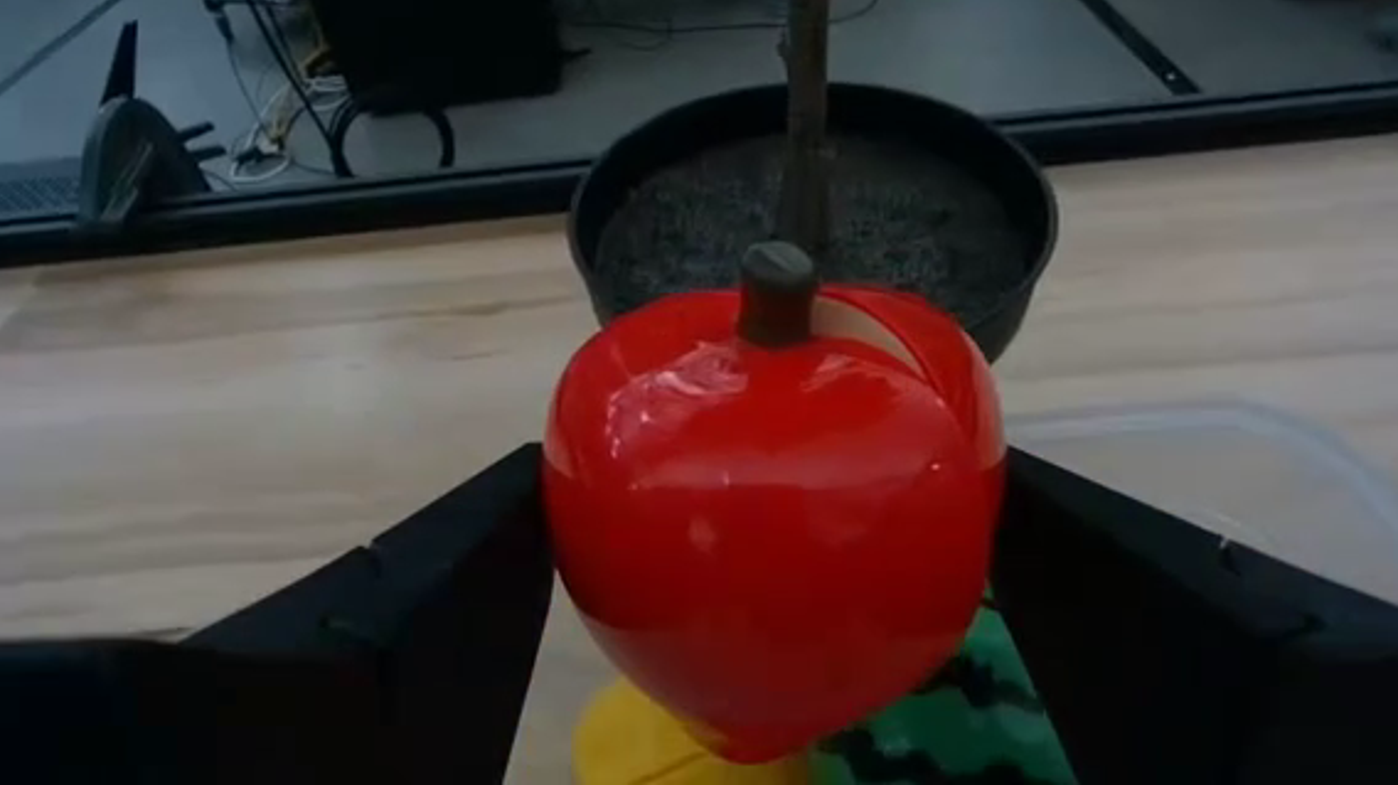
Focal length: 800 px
deeper of the plant pot and the red toy apple	plant pot
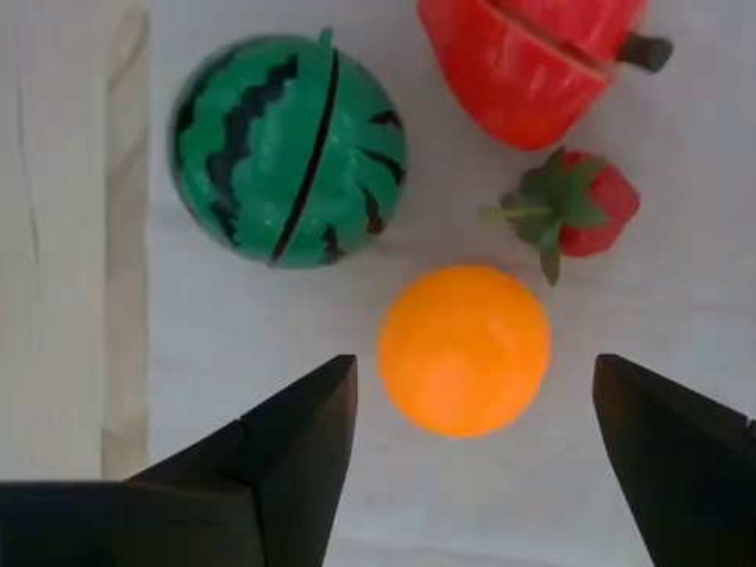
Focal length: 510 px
deeper of the orange and the watermelon	orange
